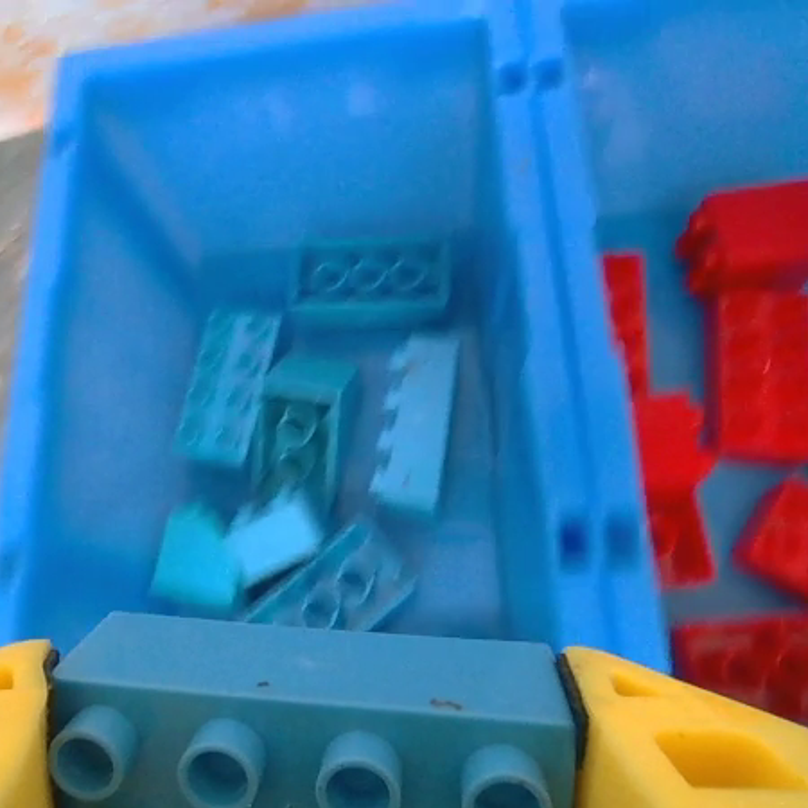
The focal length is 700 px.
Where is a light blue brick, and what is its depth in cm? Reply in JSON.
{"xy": [307, 692], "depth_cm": 7.7}
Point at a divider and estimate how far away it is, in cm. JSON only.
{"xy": [541, 360], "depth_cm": 17.3}
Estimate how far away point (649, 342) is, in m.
0.279
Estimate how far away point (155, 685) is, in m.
0.078
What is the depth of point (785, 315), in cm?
25.7
